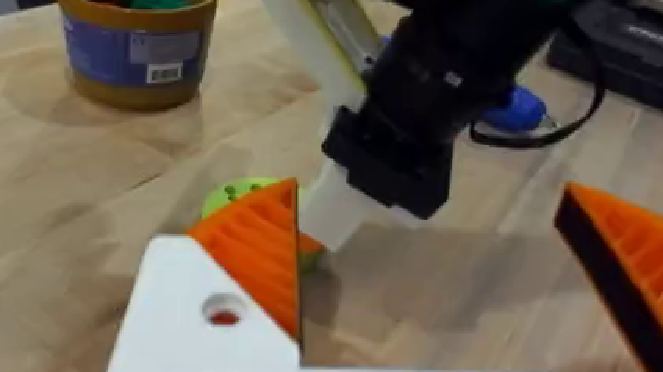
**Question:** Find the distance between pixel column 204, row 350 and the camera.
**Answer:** 9.6 centimeters

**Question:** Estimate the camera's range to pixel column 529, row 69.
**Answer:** 73.0 centimeters

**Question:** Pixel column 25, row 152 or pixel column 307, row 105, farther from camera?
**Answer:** Pixel column 307, row 105

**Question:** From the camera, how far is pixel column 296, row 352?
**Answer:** 9.8 centimeters

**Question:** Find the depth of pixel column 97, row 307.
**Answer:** 32.7 centimeters

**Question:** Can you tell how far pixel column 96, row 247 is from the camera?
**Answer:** 36.2 centimeters

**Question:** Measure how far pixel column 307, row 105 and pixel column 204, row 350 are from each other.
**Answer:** 46.9 centimeters

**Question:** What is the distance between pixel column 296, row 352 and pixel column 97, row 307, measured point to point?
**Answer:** 26.7 centimeters

